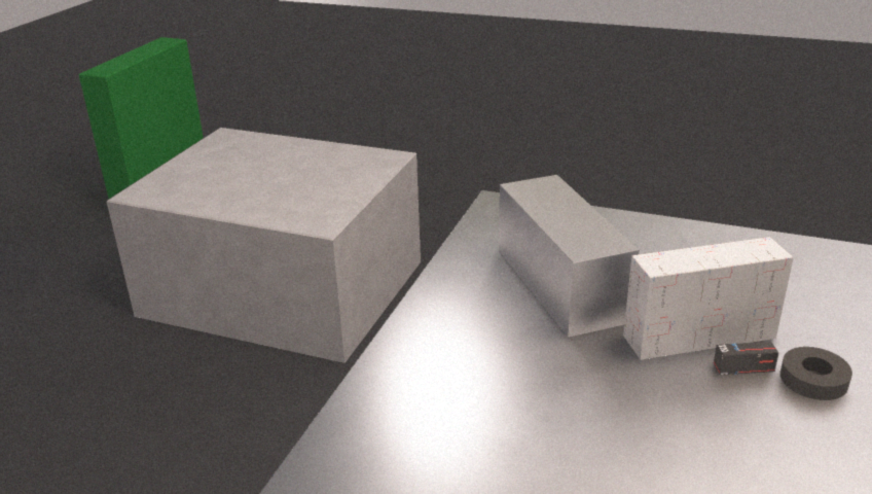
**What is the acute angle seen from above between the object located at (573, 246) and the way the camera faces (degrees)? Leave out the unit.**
18

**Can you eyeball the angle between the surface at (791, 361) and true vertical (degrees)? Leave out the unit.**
90

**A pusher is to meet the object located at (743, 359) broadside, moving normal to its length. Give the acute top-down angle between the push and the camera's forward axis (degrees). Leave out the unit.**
3

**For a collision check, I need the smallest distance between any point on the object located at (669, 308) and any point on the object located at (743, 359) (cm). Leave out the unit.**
2.6

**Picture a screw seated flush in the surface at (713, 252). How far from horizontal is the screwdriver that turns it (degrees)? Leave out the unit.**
90

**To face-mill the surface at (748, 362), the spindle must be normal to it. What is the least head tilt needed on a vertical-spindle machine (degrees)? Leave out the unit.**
90

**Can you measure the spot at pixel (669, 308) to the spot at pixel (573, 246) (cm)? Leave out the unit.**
13.2

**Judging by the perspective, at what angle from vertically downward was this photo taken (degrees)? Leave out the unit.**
60

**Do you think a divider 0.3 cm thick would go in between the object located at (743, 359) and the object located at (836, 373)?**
yes

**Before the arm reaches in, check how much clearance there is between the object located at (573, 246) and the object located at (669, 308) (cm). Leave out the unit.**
2.0

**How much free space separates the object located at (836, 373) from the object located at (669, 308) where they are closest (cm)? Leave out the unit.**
4.3

